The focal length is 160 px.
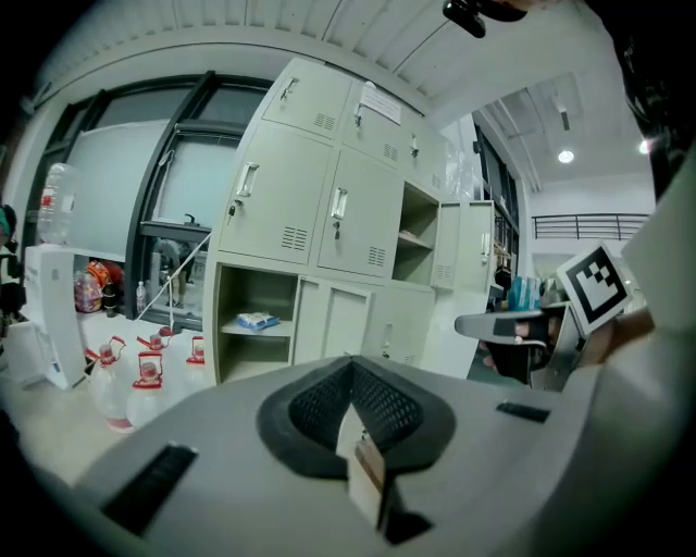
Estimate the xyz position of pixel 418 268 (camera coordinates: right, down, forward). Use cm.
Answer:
(38.0, -4.7, 86.1)

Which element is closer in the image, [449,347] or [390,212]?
[390,212]

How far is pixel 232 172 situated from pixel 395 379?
1.914 feet

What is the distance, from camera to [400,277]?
967 millimetres

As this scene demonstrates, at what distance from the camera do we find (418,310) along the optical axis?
69.9 centimetres

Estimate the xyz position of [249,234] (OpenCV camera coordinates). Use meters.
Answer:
(-0.277, -0.118, 0.410)

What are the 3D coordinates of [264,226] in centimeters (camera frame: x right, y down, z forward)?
(-23.9, -14.2, 42.5)

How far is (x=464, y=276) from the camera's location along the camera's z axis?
24.96 inches

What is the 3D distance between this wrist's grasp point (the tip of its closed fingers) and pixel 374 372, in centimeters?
2.6

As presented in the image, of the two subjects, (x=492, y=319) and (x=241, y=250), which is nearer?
(x=492, y=319)

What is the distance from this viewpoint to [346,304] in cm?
36.4

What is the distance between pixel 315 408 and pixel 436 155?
1.07m

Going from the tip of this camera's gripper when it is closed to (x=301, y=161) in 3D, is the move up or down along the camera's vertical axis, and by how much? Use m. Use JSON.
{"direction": "up", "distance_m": 0.417}

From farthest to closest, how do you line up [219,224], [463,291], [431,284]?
[431,284], [463,291], [219,224]

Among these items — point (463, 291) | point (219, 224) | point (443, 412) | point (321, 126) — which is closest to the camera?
point (443, 412)

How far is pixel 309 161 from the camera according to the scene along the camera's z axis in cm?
45.4

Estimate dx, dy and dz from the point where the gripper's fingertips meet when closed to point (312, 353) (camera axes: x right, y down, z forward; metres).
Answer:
(-0.107, 0.156, 0.309)

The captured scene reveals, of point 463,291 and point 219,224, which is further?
point 463,291

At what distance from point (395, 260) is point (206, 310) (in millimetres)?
976

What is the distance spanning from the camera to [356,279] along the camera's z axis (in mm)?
557

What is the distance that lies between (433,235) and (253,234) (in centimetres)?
79.2

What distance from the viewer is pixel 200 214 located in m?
0.88

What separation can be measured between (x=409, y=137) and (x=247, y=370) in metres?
1.25

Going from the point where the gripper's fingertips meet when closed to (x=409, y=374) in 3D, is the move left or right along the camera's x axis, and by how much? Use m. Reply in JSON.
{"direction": "right", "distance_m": 0.026}

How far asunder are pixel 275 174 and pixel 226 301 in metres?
0.52

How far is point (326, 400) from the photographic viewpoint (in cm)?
7.8

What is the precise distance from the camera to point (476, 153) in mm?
1699
